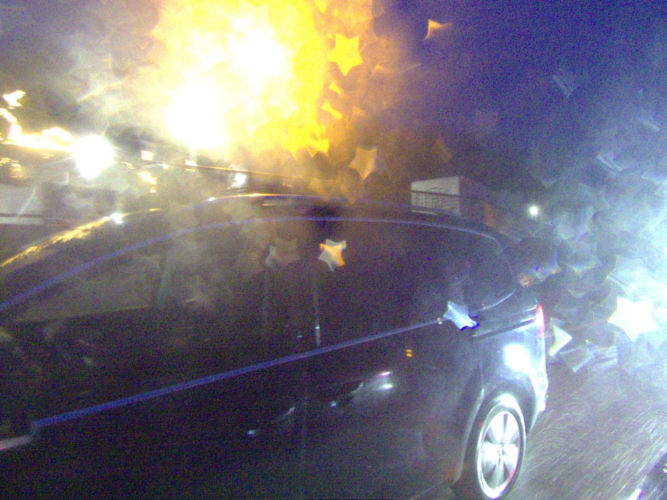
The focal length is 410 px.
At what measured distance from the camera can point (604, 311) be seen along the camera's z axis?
9106 millimetres

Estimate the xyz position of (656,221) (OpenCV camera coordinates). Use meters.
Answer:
(22.17, -1.90, 27.61)

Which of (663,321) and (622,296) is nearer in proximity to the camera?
(663,321)

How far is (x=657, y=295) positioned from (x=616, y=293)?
104 centimetres

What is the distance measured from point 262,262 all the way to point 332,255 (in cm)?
32

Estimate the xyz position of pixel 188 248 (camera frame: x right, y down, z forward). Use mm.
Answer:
(-500, -6, 1442)

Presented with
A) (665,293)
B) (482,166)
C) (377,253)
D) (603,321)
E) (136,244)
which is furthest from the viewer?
(482,166)

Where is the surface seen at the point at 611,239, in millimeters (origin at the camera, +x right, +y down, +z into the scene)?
(43077, -1588, 62563)

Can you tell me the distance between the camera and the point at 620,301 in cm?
1026

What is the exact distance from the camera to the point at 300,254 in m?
1.71

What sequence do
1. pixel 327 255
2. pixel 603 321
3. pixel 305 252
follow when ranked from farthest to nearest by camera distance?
pixel 603 321 → pixel 327 255 → pixel 305 252

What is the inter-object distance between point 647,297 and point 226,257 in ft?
44.6

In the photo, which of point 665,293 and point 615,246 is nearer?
point 665,293

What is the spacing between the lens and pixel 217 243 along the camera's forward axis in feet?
4.93

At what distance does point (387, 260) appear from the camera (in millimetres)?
2127

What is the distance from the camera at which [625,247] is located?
2380 inches

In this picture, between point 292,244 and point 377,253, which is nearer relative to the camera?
point 292,244

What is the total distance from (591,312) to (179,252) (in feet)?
31.6

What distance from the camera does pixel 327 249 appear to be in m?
1.77

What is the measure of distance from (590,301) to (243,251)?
1121 cm

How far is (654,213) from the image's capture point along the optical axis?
27.9 m

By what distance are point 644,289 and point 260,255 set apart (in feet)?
52.8

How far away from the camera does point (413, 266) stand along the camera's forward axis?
2.42 metres
